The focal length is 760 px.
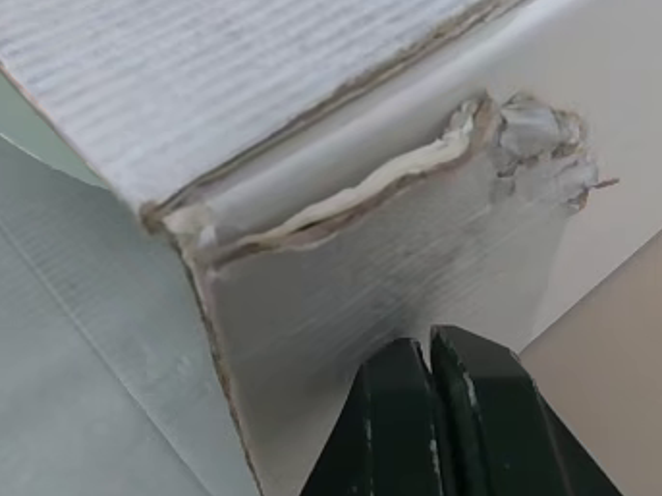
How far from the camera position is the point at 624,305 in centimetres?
15.4

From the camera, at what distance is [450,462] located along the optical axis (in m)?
0.070

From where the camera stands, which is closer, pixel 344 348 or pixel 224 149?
pixel 224 149

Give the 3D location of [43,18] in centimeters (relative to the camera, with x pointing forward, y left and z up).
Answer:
(7.5, 2.8, 2.2)

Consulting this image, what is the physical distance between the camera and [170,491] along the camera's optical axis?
0.434 ft

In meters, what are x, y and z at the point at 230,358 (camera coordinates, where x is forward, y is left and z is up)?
(0.075, 0.010, -0.011)

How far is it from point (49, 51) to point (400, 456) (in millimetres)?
50

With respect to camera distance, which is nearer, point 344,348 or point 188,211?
point 188,211

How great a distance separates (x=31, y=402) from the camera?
0.461ft

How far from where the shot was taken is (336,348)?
86 millimetres

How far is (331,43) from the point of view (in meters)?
0.074

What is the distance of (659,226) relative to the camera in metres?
0.161

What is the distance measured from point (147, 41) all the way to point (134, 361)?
0.289 ft

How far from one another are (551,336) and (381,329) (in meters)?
0.069

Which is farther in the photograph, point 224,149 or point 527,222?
point 527,222

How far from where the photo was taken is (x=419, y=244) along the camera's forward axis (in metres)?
0.084

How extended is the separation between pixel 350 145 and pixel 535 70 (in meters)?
0.025

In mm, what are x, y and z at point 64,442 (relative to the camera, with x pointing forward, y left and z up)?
(138, 48, -35)

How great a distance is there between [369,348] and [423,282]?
10 millimetres

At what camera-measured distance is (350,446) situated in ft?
0.231

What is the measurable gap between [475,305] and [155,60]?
56 mm
